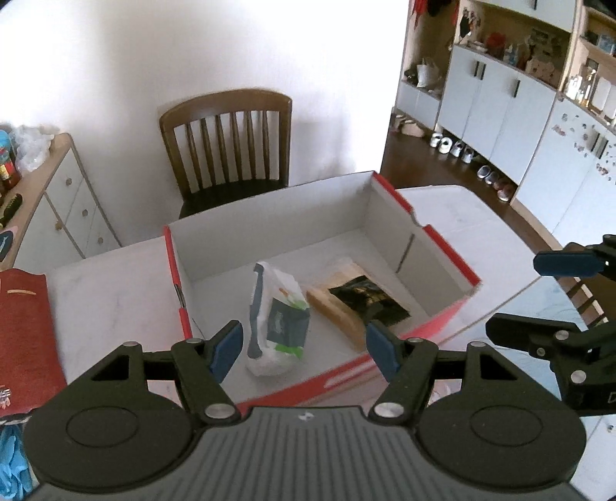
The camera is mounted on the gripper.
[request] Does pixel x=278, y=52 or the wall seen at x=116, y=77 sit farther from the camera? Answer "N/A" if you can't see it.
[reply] pixel x=278, y=52
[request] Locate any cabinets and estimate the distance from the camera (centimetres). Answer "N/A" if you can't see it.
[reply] x=501, y=104, 152.9cm
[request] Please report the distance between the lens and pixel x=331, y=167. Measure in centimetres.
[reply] 126.8cm
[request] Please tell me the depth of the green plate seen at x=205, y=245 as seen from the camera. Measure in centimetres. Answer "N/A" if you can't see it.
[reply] N/A
